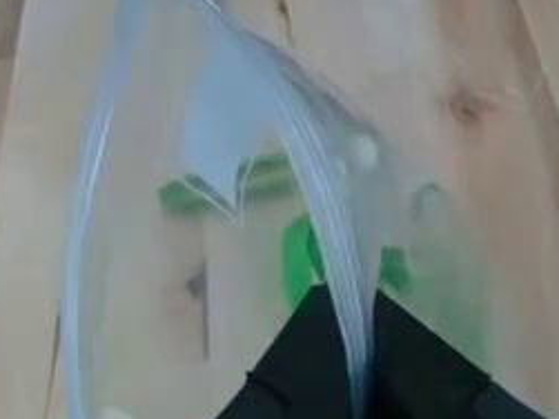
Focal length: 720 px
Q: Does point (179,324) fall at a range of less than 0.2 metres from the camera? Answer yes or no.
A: no
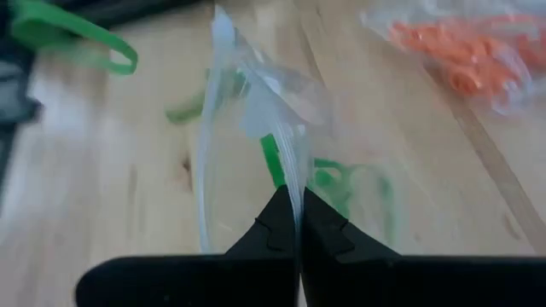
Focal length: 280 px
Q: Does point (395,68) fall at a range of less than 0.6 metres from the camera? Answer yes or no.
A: yes
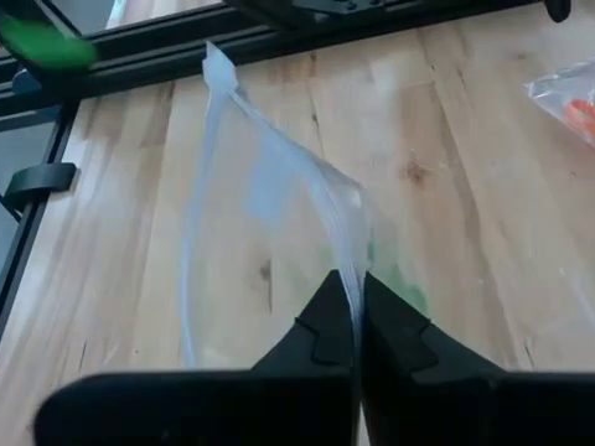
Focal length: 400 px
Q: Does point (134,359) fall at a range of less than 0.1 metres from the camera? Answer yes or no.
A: no
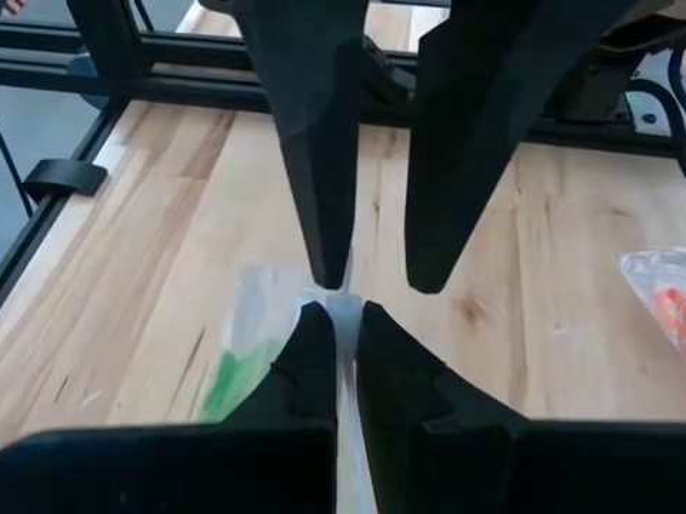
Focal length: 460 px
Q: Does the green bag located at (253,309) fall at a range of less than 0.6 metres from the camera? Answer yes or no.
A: yes
